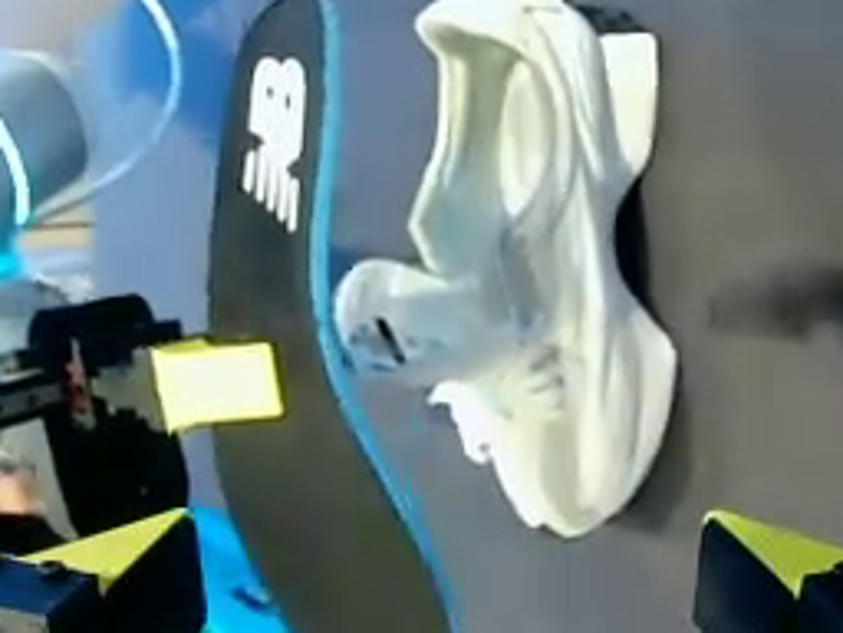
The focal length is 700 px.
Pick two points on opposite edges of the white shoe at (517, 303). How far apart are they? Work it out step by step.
True size ≈ 22.3 cm
Edges: (473, 453), (598, 33)
Size in pixels = √((598 − 473)² + (453 − 33)²) = 438 px
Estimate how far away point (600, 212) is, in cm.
33.3
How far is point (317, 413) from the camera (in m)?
0.191
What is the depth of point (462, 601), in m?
0.482
